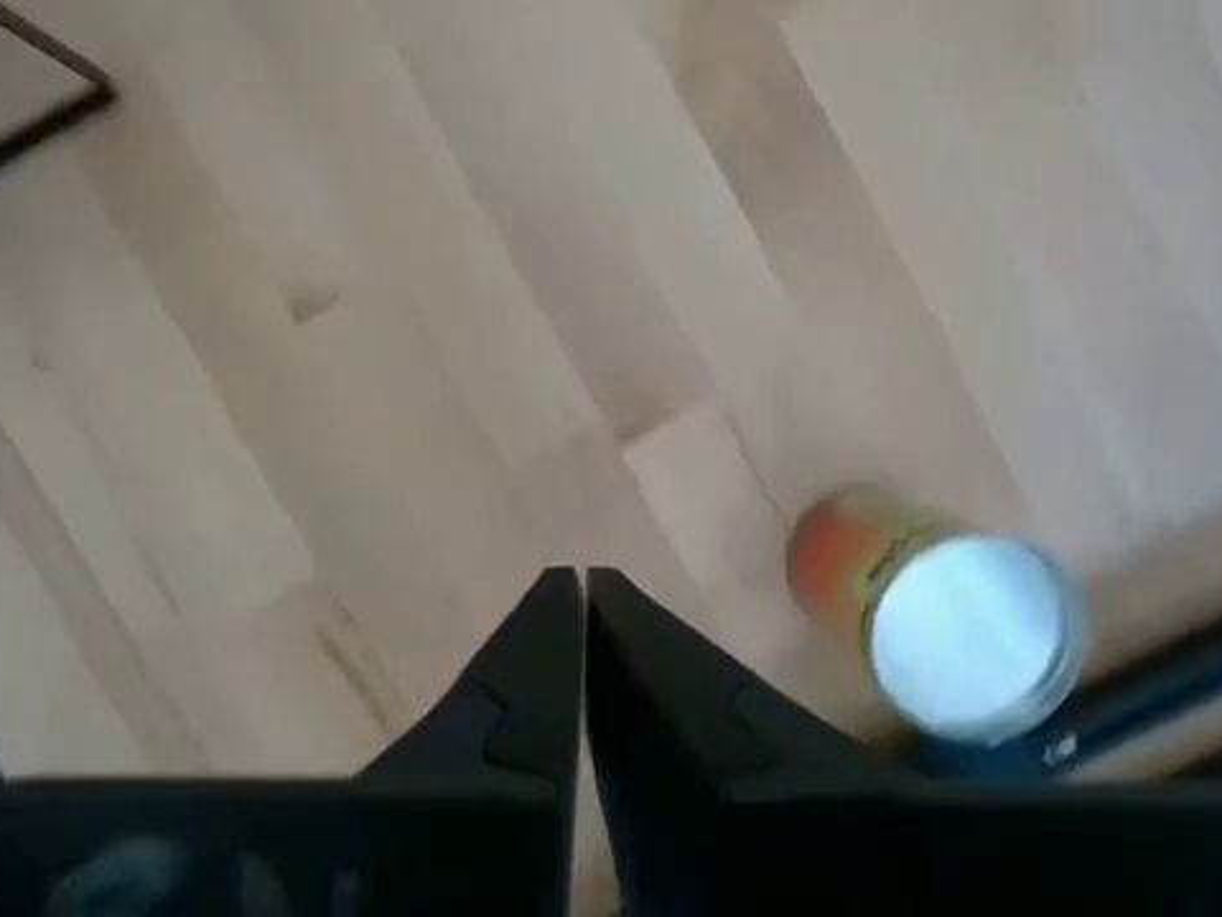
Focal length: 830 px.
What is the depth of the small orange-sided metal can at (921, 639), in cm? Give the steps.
Physical size ≈ 6.6 cm
Edges: (896, 708), (965, 525)
Size in the image = sqrt((965 - 896)^2 + (708 - 525)^2) = 196 px
Distance = focal length * physical size / size in the image = 830 * 6.6 / 196 = 27.9 cm
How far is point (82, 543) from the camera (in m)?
0.379
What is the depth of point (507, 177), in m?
0.348
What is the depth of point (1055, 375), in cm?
34.2
